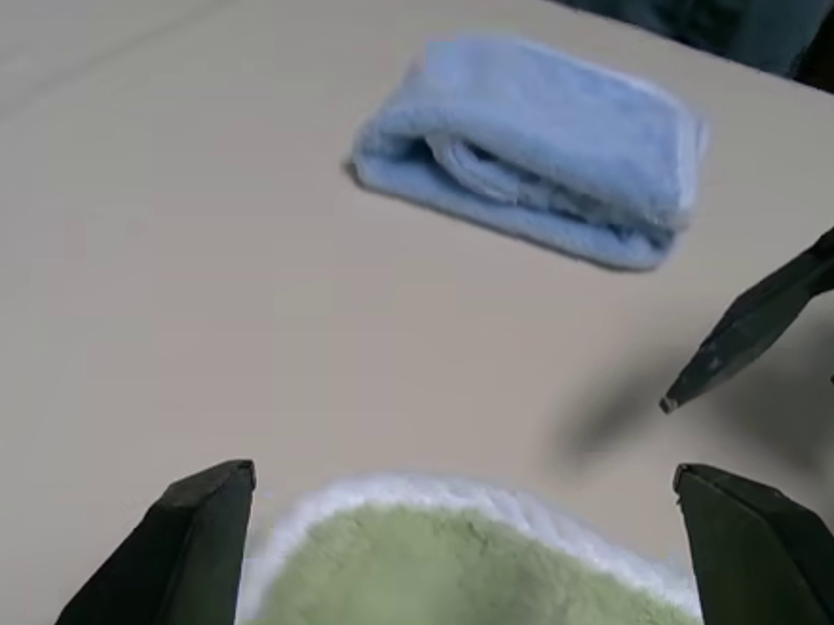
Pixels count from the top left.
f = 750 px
[request] I want the one farther from the camera, the cloth at pixel <443, 624> or the blue towel.
[reply] blue towel
[request] What's the physical length of the blue towel in mm?
[reply] 142
